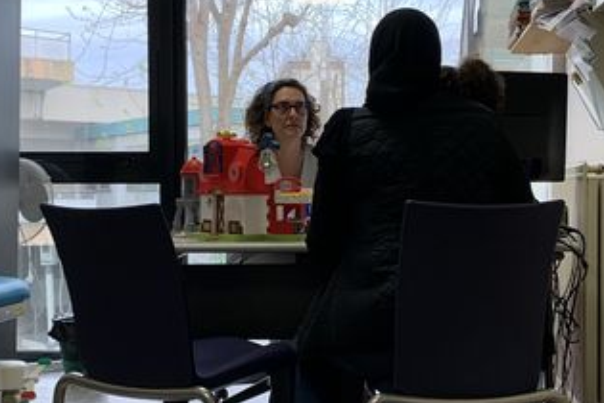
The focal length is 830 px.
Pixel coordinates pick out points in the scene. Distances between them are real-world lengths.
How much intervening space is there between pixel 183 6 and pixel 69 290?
2731 mm

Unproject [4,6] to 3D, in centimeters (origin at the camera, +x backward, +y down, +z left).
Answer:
(-381, -89, 135)

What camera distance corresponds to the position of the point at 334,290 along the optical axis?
195 centimetres

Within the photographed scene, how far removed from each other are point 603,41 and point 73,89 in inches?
109

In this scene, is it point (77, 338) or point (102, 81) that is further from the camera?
point (102, 81)

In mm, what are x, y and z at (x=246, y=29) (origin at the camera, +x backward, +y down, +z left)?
(-4309, -883, 287)

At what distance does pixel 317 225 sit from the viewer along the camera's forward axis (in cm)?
202

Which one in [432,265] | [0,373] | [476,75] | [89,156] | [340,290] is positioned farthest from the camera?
[89,156]

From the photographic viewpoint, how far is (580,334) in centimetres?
263

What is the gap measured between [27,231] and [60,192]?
0.26 metres

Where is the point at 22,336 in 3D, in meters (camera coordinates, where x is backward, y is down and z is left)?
(-4.41, 0.72, 1.49)

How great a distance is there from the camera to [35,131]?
4.35m

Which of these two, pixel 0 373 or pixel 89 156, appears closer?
pixel 0 373

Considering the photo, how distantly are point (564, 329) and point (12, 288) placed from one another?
1.93m

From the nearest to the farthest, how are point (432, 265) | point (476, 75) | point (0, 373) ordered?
point (432, 265) < point (476, 75) < point (0, 373)

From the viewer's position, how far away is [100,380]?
6.01ft

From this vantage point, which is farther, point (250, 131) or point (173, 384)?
point (250, 131)

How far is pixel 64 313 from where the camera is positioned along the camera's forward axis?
14.1 feet

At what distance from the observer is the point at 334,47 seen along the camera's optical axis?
4240 millimetres

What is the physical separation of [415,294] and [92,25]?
10.6 feet

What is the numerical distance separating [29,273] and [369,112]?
292cm

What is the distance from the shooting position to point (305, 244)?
2098 mm

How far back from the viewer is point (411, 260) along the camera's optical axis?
161cm
